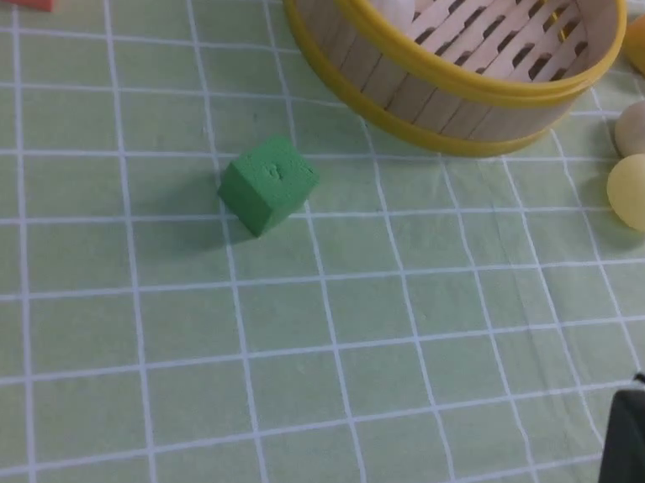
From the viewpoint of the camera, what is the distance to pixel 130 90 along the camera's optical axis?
16.91 inches

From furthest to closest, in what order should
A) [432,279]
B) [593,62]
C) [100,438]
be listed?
[593,62] → [432,279] → [100,438]

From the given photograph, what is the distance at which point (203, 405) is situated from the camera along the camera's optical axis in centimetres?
35.9

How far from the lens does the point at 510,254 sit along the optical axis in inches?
18.39

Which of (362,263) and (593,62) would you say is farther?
(593,62)

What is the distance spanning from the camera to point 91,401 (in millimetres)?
343

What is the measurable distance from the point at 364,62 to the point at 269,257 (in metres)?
0.13

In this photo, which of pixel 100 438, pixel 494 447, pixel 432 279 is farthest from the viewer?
pixel 432 279

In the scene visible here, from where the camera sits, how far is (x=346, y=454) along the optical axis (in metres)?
0.37

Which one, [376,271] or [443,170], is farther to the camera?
[443,170]

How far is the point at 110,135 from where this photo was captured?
412mm

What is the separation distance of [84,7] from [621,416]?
1.364 feet

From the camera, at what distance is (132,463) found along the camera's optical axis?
336mm

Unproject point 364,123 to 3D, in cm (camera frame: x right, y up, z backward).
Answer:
(2.6, 7.4, -47.7)

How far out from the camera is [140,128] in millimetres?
420

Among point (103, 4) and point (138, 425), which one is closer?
point (138, 425)

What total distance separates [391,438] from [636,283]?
21.9cm

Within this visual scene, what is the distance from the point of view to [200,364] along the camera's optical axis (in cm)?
36.8

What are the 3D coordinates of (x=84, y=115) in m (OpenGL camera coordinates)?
(-0.125, 0.067, -0.412)

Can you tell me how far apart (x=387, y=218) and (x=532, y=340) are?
0.368ft

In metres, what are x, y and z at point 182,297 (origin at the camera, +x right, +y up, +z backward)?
(-0.069, -0.028, -0.381)

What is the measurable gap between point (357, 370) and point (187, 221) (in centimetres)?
11.9

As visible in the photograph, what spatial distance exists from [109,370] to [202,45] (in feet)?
0.69
